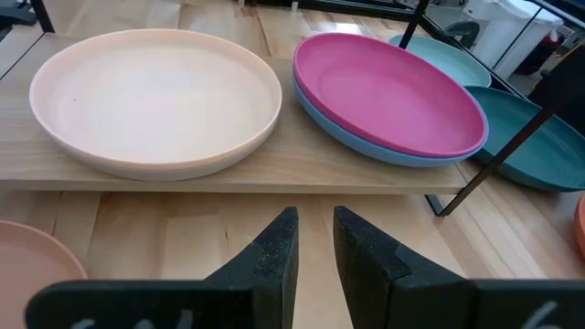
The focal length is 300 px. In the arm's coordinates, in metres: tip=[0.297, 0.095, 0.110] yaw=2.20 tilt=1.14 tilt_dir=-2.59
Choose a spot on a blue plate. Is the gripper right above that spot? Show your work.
Blue plate: at (366, 145)
Where the gripper would land: (275, 323)
Offset right in the image ≈ 0.057 m
Offset up in the image ≈ 0.109 m
Image right, in the arm's axes = (cos(yaw), sin(yaw)) = (cos(2.20), sin(2.20)) = (-0.589, 0.808)
Image up, in the arm's axes = (-sin(yaw), cos(yaw)) = (-0.808, -0.589)
Move = offset right × image right + offset up × image up = 0.057 × (-0.589, 0.808) + 0.109 × (-0.808, -0.589) = (-0.122, -0.018) m
New position = tip + move = (0.297, 0.095) + (-0.122, -0.018) = (0.175, 0.077) m
Length of the move = √((-0.122)² + (-0.018)²) = 0.123 m
Lined up (within 0.02 m)? 0.123 ≥ 0.02, so no
